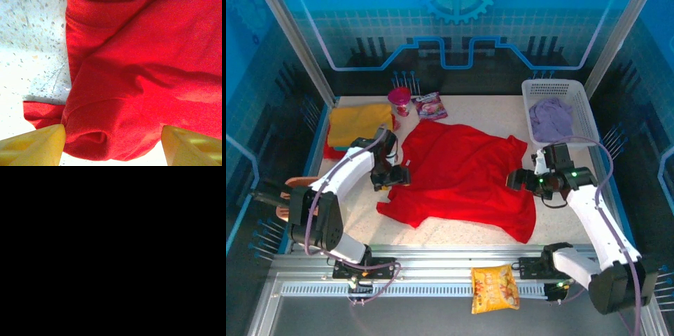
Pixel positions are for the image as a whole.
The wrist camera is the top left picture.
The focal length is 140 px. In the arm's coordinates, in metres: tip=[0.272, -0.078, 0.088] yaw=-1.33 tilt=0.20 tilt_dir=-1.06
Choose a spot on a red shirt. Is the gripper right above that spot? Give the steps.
Red shirt: pixel (138, 86)
Spot straight below the gripper: (107, 109)
Offset right in the picture: about 0.039 m
Offset up in the picture: about 0.006 m
Picture right, in the arm's axes = (cos(yaw), sin(yaw)) = (cos(-1.33), sin(-1.33)) = (0.238, -0.971)
Picture up, in the arm's axes = (-sin(yaw), cos(yaw)) = (0.971, 0.238)
Move = offset right * picture right + offset up * picture up = 0.039 * (0.238, -0.971) + 0.006 * (0.971, 0.238) = (0.015, -0.036) m
New position = tip + move = (0.272, -0.078) + (0.015, -0.036) = (0.287, -0.114) m
Distance to move = sqrt(0.015^2 + (-0.036)^2) = 0.039 m
Lined up (within 0.02 m)? 0.039 >= 0.02, so no
